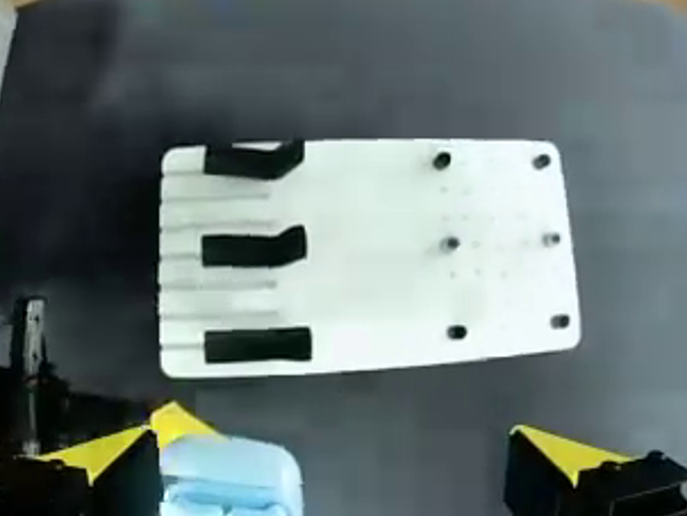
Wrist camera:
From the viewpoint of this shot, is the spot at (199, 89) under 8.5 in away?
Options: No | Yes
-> No
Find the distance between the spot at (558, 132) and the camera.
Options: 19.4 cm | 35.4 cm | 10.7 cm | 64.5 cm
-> 35.4 cm
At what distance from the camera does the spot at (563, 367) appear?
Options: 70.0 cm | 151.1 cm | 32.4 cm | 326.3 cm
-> 32.4 cm
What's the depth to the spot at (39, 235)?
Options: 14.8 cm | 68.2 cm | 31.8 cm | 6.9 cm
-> 31.8 cm
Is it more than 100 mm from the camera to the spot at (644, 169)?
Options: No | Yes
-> Yes
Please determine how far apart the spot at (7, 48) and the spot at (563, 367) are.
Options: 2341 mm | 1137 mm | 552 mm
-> 552 mm
